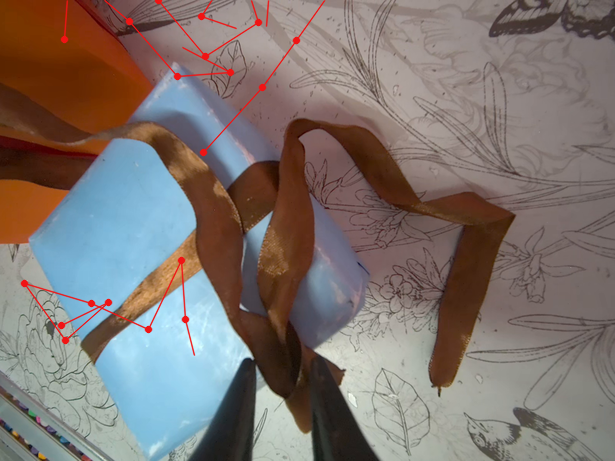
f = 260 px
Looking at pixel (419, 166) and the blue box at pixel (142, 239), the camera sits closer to the blue box at pixel (142, 239).
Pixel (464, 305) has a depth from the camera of 16.7 cm.
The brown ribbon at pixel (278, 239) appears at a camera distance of 9.7 cm.
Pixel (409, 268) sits 17.3 cm from the camera.
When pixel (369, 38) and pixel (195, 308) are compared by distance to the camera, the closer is pixel (195, 308).
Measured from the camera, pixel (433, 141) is 17.0 cm away.
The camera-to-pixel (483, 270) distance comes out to 16.5 cm.
